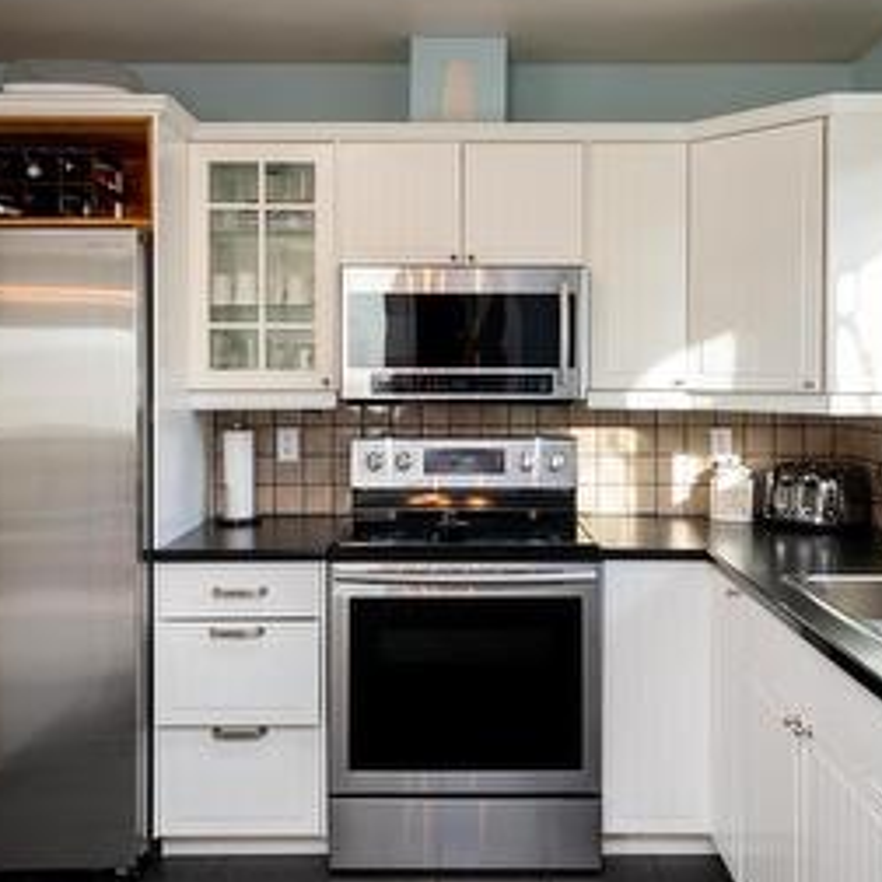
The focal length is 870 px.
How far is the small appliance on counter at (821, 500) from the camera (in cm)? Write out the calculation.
Opposite edges: (757, 492), (873, 498)
Physical size ≈ 37.4 cm
Apparent size = sqrt((873 - 757)^2 + (498 - 492)^2) = 116 px
Depth = focal length * physical size / apparent size = 870 * 37.4 / 116 = 280.5 cm
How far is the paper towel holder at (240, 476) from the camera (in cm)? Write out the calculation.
Opposite edges: (238, 428), (238, 526)
Physical size ≈ 32.4 cm
Apparent size = 526 - 428 = 98 px
Depth = focal length * physical size / apparent size = 870 * 32.4 / 98 = 287.6 cm
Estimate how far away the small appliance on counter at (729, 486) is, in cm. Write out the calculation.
Opposite edges: (732, 456), (732, 524)
Physical size ≈ 22.8 cm
Apparent size = 524 - 456 = 68 px
Depth = focal length * physical size / apparent size = 870 * 22.8 / 68 = 291.7 cm
